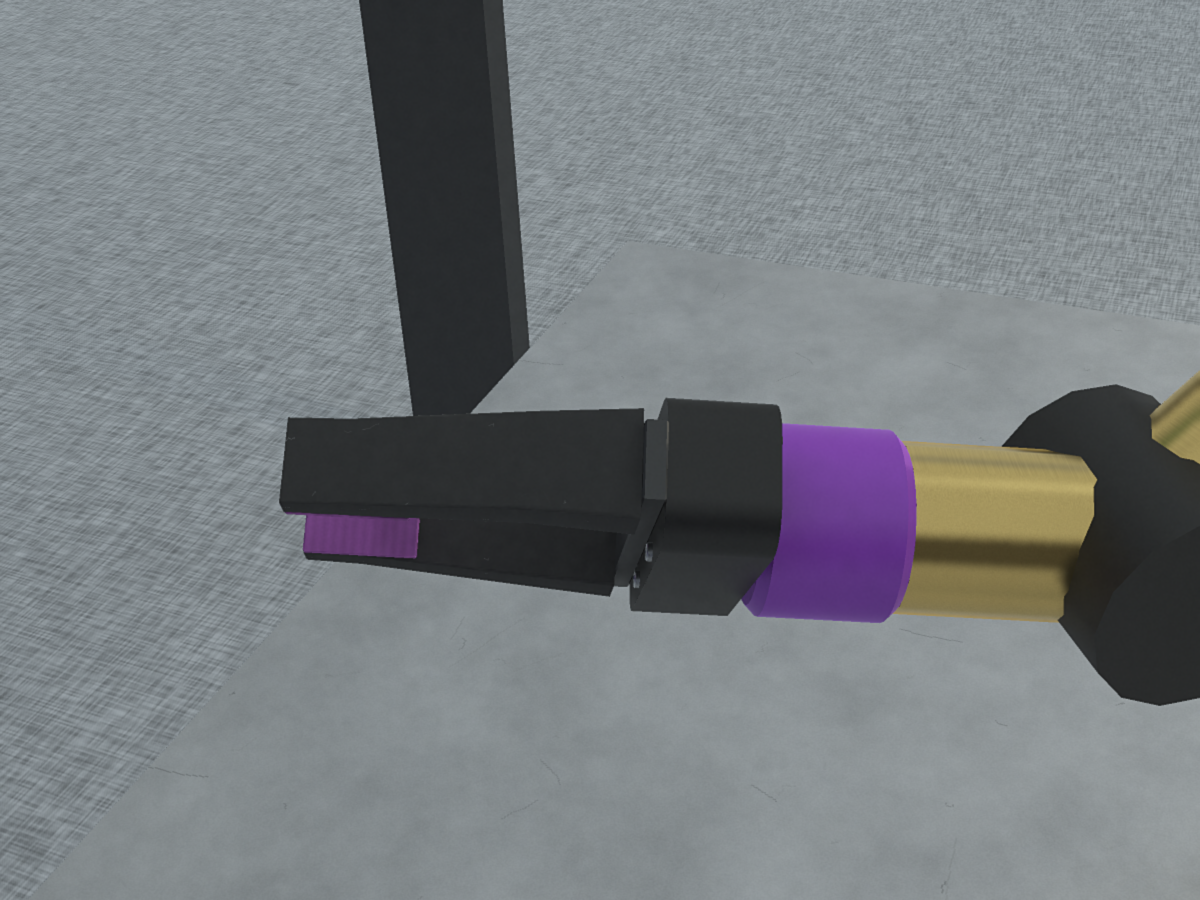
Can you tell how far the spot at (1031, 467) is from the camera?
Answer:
41.4 centimetres
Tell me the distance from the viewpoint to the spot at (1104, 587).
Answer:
39.4 centimetres
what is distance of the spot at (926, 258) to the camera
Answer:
250.3 centimetres
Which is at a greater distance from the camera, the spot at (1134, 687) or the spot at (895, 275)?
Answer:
the spot at (895, 275)
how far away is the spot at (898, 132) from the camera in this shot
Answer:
295.5 centimetres
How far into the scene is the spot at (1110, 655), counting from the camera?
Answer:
40.3 centimetres
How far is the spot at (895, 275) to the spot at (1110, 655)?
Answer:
211.0 centimetres
